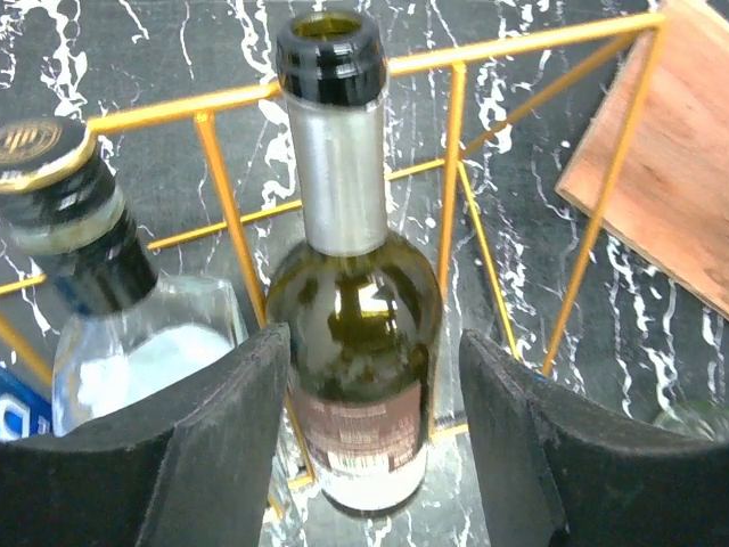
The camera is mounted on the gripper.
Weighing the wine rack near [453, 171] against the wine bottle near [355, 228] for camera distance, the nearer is the wine bottle.
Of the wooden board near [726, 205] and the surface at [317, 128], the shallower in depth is the surface at [317, 128].
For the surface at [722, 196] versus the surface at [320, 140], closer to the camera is the surface at [320, 140].
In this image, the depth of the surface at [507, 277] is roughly 38.5 cm.
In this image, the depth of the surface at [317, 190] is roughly 14.8 cm.
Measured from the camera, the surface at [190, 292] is 18.7 cm away.
